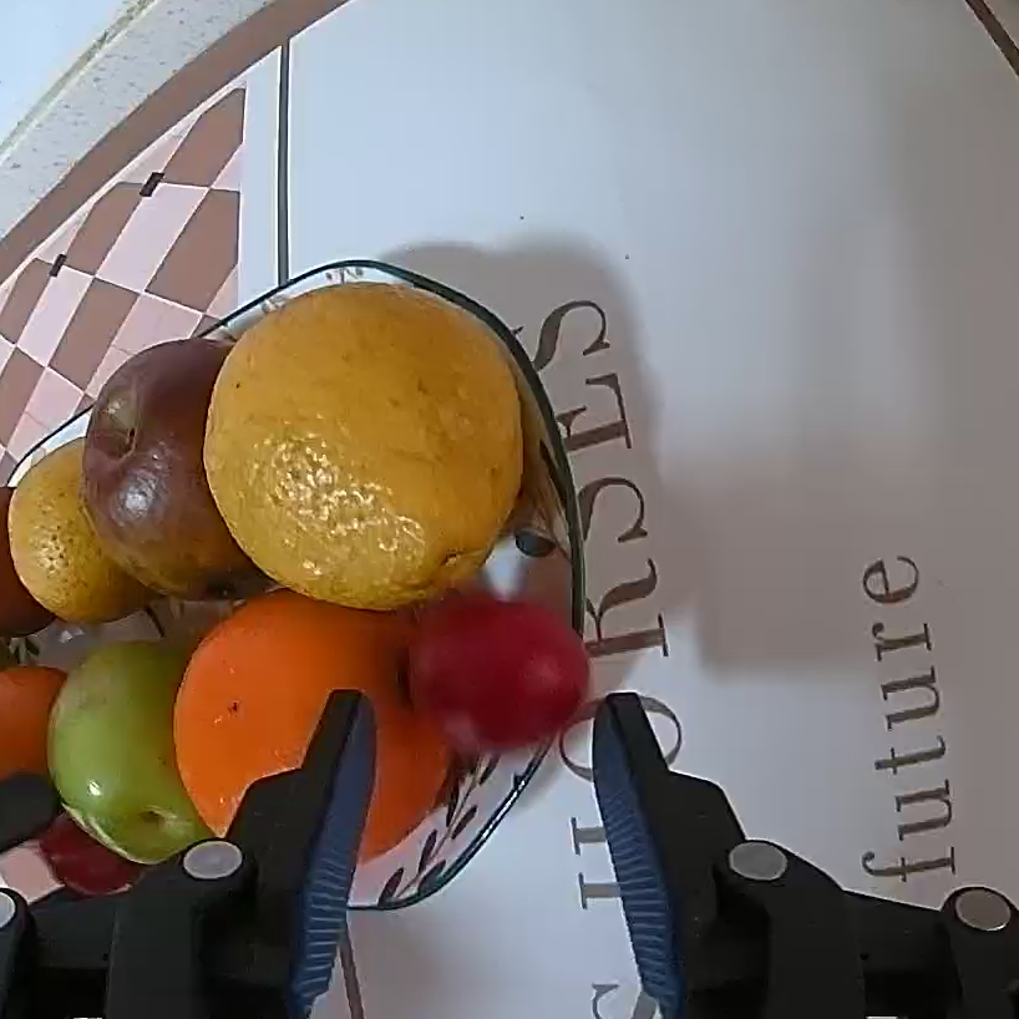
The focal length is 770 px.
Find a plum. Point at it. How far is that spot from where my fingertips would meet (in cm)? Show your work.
Where the fingertips would meet: pixel (486, 729), depth ≈ 12.9 cm
Plum: pixel (502, 672), depth ≈ 13.0 cm
Ahead = object depth - fingertip depth = 13.0 - 12.9 = 0.1 cm
Right of the fingertips ≈ 0.3 cm
Down from the fingertips ≈ -1.0 cm
Total distance = √(ahead² + right² + down²) = √(0.1² + 0.3² + (-1.0)²) = 1.0 cm
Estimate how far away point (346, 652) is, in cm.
14.3
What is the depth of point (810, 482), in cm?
14.8
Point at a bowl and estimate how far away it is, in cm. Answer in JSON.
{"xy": [549, 469], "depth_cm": 14.6}
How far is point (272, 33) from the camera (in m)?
0.276
